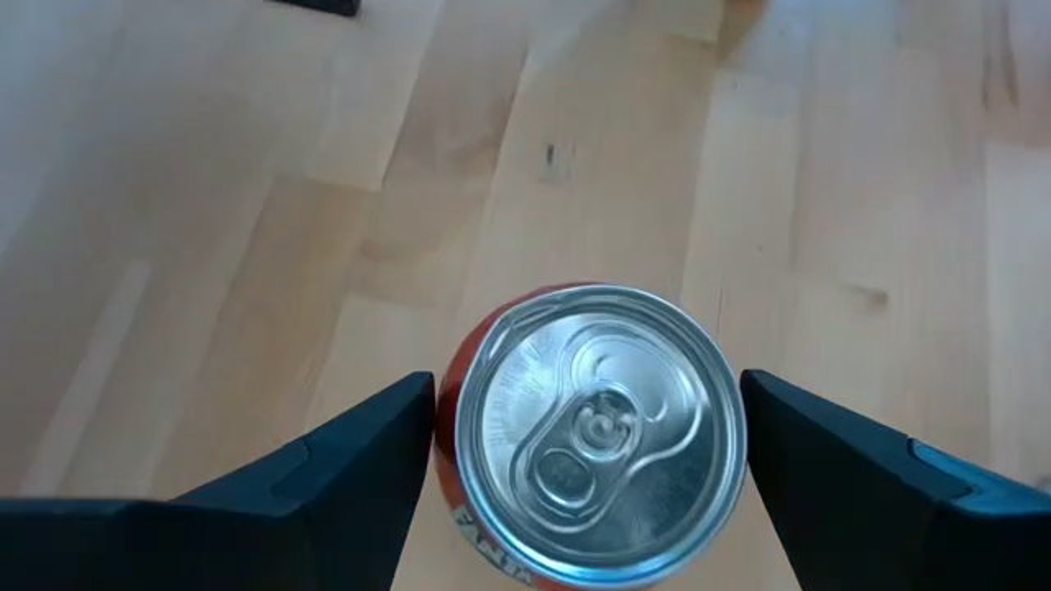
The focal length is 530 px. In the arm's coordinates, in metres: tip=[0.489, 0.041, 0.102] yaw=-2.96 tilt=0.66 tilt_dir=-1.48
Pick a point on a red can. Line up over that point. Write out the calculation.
Red can: at (595, 430)
Going straight down, the gripper lands at: (579, 393)
Gap right in the picture ≈ 0.001 m
Gap up in the picture ≈ -0.008 m
Picture right, in the arm's axes = (cos(yaw), sin(yaw)) = (cos(-2.96), sin(-2.96)) = (-0.984, -0.181)
Picture up, in the arm's axes = (-sin(yaw), cos(yaw)) = (0.181, -0.984)
Move = gap right × picture right + gap up × picture up = 0.001 × (-0.984, -0.181) + (-0.008) × (0.181, -0.984) = (-0.002, 0.008) m
New position = tip + move = (0.489, 0.041) + (-0.002, 0.008) = (0.487, 0.049) m
Length of the move = √((-0.002)² + 0.008²) = 0.008 m
Lined up to begin with (within 0.02 m)? 0.008 < 0.02, so yes
